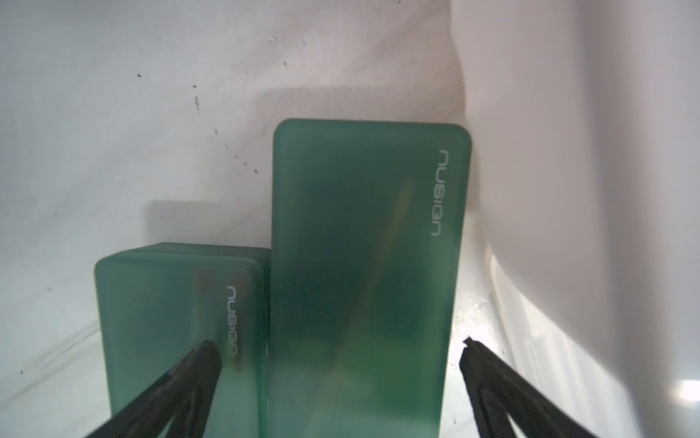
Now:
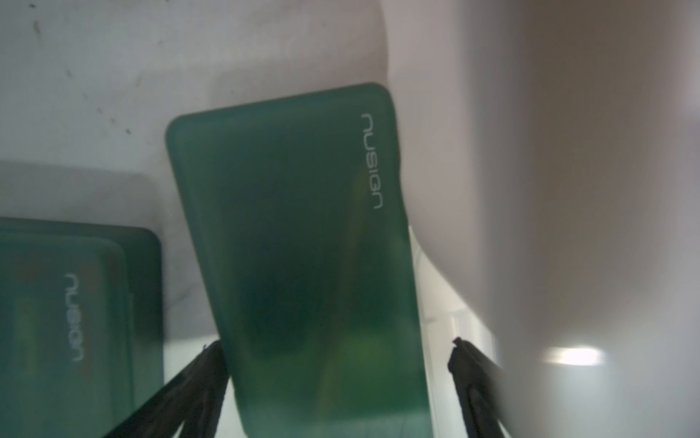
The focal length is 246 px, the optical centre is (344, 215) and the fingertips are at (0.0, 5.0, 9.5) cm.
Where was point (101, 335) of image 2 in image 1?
[250, 336]
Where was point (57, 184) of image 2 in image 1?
[206, 216]
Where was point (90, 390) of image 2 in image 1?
[242, 381]
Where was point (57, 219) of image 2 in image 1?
[207, 242]
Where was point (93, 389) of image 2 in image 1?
[243, 381]
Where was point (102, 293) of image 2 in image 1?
[252, 301]
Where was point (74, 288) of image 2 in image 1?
[233, 298]
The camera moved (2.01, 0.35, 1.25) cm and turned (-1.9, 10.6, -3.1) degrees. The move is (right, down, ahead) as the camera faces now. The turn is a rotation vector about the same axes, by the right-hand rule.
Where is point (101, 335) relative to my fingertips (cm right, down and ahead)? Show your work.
Match in image 1: (250, 336)
Lens distortion: small
Without the rotation = (250, 336) rotated by (1.9, -10.6, 3.1) degrees = (188, 330)
Shift in x = 188 − 101 = 87 px
Pixels from centre = 188 − 344 = -156 px
Depth = (focal length × move right − pixels from centre × move ahead) / shift = (246 × 2.01 − (-156) × 1.25) / 87 = (494.46 − (-195)) / 87 = 689.46 / 87 = 7.9 cm
Right of the camera ≈ -7.9 cm
Down from the camera ≈ 3.6 cm
Offset = (right, down, depth) − fingertips = (-7.9, 3.6, 7.9) − (0.0, 5.0, 9.5) = (-7.9, -1.4, -1.6) cm
Between the fingers? no
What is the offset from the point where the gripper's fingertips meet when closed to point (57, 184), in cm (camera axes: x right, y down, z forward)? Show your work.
Match in image 1: (206, 216)
Lens distortion: small
Without the rotation = (206, 216) rotated by (1.9, -10.6, 3.1) degrees = (139, 198)
Shift in x = 139 − 57 = 82 px
Pixels from centre = 139 − 344 = -205 px
Depth = (focal length × move right − pixels from centre × move ahead) / shift = (246 × 2.01 − (-205) × 1.25) / 82 = (494.46 − (-256.25)) / 82 = 750.71 / 82 = 9.2 cm
Right of the camera = (x − centre x) × depth / focal length = (57 − 344) × 9.2 / 246 = -10.7 cm
Down from the camera = (y − centre y) × depth / focal length = (184 − 215) × 9.2 / 246 = -1.2 cm
Offset = (right, down, depth) − fingertips = (-10.7, -1.2, 9.2) − (0.0, 5.0, 9.5) = (-10.7, -6.2, -0.3) cm
Between the fingers? no
